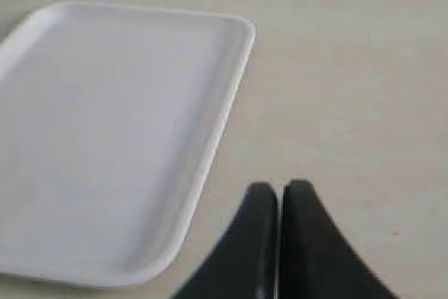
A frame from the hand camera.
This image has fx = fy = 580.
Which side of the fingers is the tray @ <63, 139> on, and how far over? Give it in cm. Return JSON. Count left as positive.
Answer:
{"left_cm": 14.1}
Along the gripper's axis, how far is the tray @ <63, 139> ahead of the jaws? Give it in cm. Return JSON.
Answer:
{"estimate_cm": 24.2}
